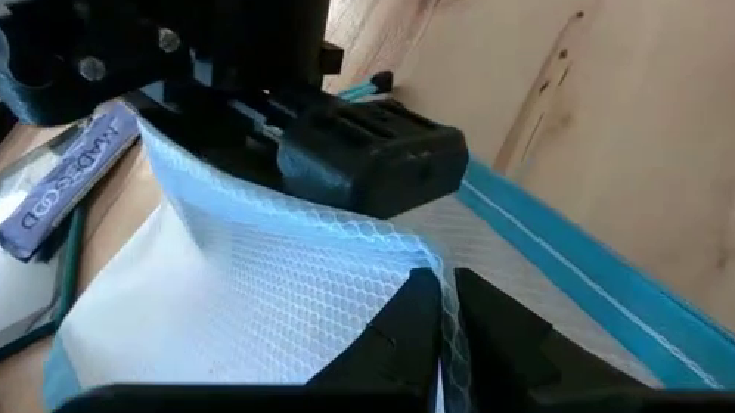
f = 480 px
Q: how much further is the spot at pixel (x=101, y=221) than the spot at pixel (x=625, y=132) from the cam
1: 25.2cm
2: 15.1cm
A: 2
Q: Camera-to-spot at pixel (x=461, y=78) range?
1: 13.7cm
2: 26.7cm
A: 2
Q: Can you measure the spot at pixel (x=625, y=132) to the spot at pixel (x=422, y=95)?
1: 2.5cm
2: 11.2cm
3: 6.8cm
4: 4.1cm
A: 2
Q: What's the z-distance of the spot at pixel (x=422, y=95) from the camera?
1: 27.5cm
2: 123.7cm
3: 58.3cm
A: 1
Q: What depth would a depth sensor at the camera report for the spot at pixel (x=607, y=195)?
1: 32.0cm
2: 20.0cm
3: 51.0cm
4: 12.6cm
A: 2
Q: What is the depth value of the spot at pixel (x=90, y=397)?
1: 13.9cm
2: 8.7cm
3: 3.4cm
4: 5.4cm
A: 3
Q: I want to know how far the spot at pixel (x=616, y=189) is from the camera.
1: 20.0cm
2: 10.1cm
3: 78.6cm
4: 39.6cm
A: 1
